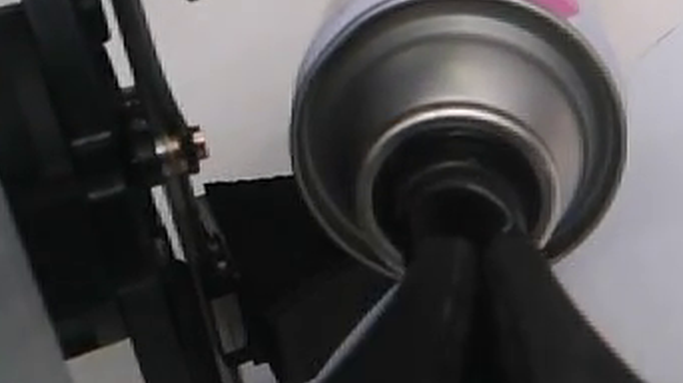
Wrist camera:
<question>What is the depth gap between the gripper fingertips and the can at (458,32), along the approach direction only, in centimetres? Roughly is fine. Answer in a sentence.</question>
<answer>Counting only the direction the gripper points, the can at (458,32) is ahead of the jaw tips by 5 centimetres.</answer>
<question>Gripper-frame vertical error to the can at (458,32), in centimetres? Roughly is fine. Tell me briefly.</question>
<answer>You'd move 3 centimetres up.</answer>
